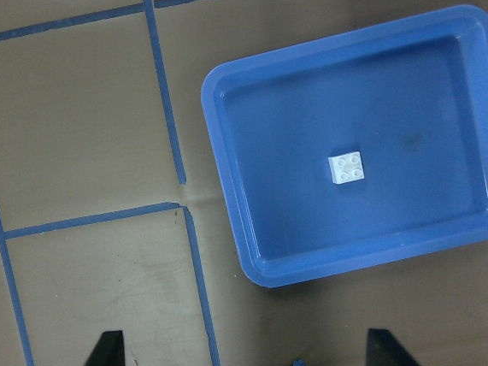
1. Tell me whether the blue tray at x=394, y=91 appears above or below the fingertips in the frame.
In the frame, the blue tray at x=394, y=91 is above the fingertips.
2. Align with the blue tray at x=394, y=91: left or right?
Looks like right.
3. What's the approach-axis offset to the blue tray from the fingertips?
It's 33.1 cm.
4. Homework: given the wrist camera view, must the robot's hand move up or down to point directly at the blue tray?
Move up in the image.
